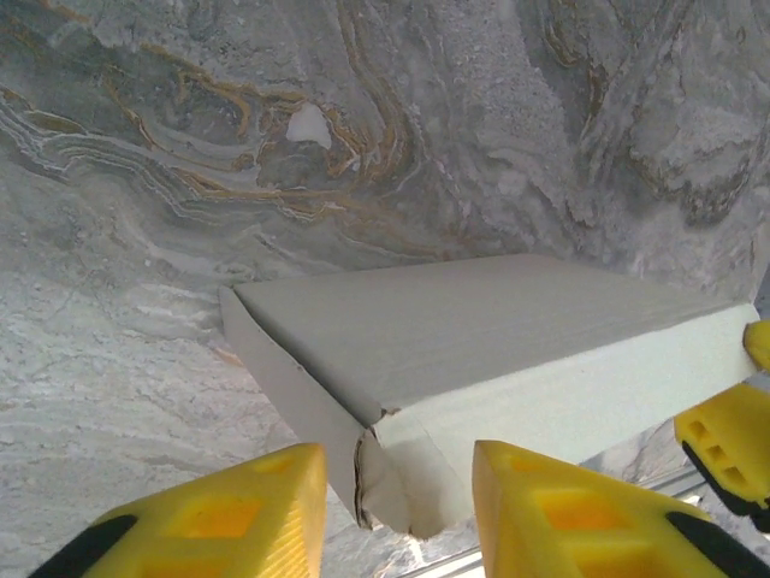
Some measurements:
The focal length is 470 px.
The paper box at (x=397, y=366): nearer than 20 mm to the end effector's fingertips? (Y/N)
N.
